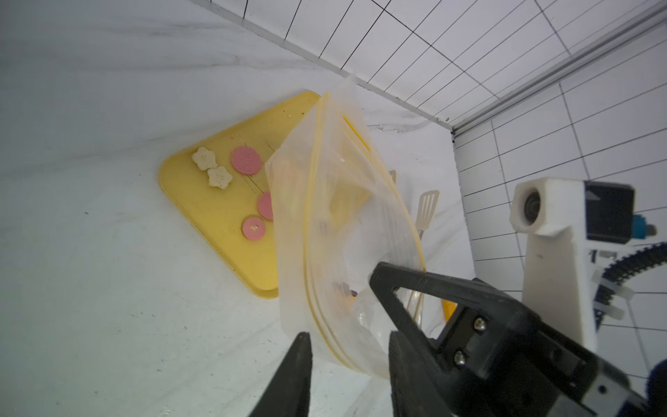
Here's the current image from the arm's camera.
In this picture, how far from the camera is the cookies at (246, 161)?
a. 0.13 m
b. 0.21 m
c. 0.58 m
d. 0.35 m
d
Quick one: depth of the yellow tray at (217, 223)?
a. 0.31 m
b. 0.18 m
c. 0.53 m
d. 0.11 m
a
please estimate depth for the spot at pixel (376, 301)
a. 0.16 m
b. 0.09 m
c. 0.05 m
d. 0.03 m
a
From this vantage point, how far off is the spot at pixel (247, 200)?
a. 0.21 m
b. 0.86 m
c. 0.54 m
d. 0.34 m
d
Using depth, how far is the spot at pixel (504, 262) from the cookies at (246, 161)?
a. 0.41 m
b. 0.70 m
b
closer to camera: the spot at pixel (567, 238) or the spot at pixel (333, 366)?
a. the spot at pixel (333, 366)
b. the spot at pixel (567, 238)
b
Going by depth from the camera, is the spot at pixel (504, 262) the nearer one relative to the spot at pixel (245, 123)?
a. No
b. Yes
a
